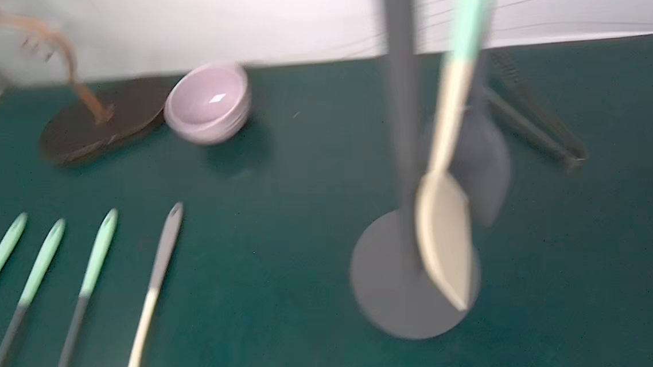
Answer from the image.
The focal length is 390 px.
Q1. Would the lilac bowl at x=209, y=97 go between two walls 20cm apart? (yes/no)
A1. yes

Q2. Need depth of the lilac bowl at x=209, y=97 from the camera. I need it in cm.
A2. ~57.4cm

